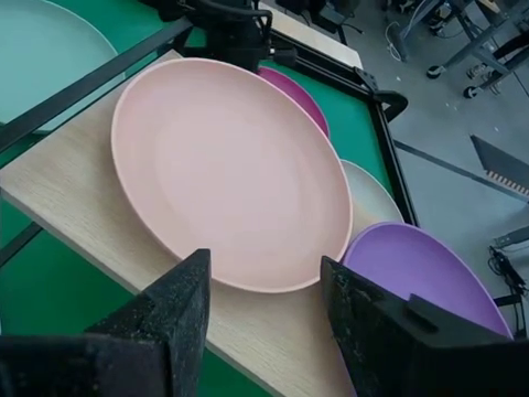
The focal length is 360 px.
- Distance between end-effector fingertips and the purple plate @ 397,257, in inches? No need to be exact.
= 10
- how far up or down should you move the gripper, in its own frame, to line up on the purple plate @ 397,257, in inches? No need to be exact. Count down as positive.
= 4
